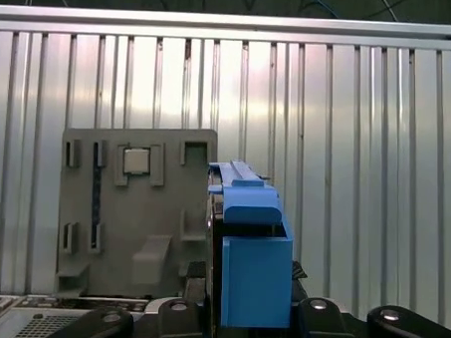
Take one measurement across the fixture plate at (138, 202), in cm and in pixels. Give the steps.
Physical size ≈ 22.0 cm
Opposite edges: (135, 297), (139, 130)
Apparent size = √((139 - 135)² + (297 - 130)²) = 167 px
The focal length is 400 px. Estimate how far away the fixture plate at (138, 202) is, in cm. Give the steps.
Distance from the camera = focal length · physical size / apparent size = 400 · 22.0 / 167 = 52.7 cm
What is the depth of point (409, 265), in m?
0.54
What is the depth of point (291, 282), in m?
0.11
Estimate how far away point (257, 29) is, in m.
0.56
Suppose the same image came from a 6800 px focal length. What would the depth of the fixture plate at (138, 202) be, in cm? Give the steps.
Distance from the camera = focal length · physical size / apparent size = 6800 · 22.0 / 167 = 895.8 cm
